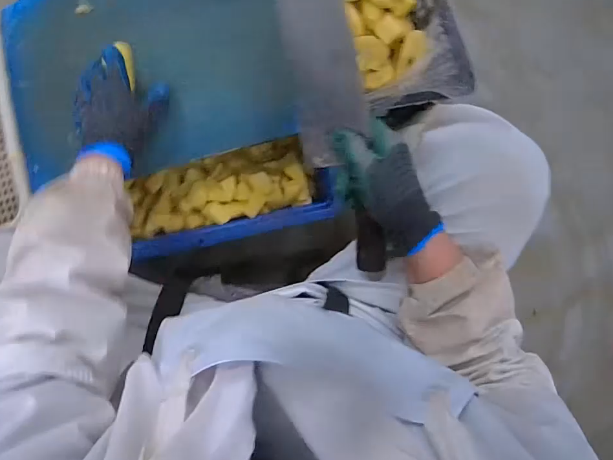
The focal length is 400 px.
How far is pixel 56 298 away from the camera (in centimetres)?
24.4

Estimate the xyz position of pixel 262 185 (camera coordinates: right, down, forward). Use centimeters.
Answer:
(-6.2, -6.3, 55.6)

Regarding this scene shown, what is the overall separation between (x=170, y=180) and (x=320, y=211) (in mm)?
230

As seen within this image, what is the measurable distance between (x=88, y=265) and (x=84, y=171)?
106mm

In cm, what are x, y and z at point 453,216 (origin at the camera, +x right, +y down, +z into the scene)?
(14.8, -1.4, 37.5)

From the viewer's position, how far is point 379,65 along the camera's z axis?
68.8cm

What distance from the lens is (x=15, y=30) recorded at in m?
0.42

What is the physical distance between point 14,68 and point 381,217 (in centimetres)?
54.1

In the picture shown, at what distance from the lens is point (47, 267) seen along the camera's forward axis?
254mm

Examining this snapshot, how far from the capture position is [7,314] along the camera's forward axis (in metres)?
0.23

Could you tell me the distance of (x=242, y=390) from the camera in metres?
0.21

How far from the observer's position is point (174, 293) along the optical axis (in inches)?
18.41

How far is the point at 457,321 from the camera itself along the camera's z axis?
33.7 centimetres

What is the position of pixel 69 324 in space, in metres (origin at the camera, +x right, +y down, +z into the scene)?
(-0.165, 0.069, 0.240)

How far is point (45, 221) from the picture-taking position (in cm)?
27.5
